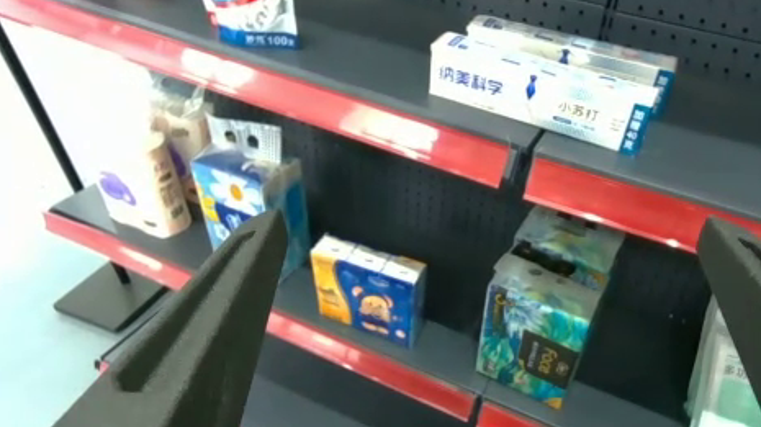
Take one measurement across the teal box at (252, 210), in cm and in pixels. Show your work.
Physical size ~ 15.7 cm
Edges: (205, 218), (305, 203)
Size in pixels = sqrt((305 - 205)**2 + (218 - 203)**2) = 101 px
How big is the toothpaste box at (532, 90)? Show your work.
Physical size ~ 21.7 cm
Edges: (432, 63), (649, 122)
Size in pixels = sqrt((649 - 432)**2 + (122 - 63)**2) = 225 px
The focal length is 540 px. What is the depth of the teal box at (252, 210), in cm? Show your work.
Depth = focal length * physical size / size in pixels = 540 * 15.7 / 101 = 83.9 cm
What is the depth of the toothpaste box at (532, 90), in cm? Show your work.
Depth = focal length * physical size / size in pixels = 540 * 21.7 / 225 = 52.1 cm
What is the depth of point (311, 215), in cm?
110.7
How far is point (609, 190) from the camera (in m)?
0.478
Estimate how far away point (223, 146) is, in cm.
79.9
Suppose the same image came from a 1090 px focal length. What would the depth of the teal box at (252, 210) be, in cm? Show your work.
Depth = focal length * physical size / size in pixels = 1090 * 15.7 / 101 = 169.4 cm
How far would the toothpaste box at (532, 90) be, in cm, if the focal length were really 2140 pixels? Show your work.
Depth = focal length * physical size / size in pixels = 2140 * 21.7 / 225 = 206.4 cm
